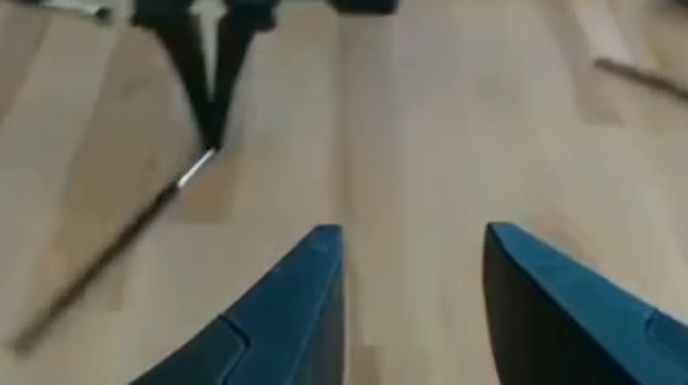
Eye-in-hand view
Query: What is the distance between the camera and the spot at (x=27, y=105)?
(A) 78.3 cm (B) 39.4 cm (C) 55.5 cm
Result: (B) 39.4 cm
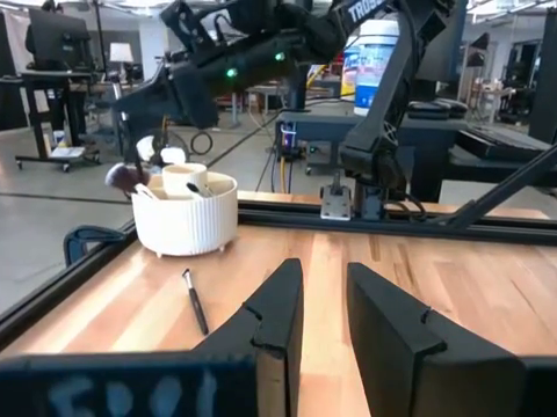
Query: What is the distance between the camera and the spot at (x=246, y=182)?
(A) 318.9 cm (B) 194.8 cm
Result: (A) 318.9 cm
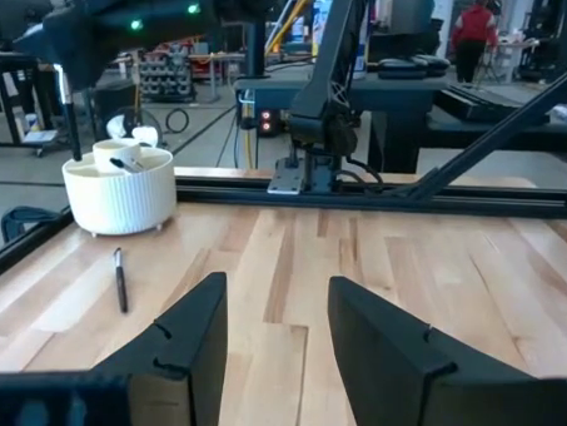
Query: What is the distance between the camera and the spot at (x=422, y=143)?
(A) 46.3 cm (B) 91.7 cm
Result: (B) 91.7 cm
